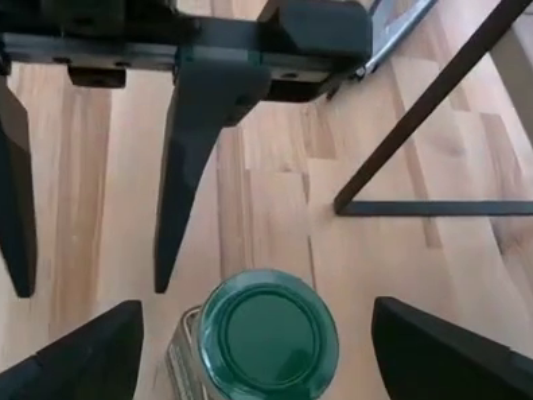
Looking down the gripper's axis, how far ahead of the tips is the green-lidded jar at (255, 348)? Still 1.7 cm.
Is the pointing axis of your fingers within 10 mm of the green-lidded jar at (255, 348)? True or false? False
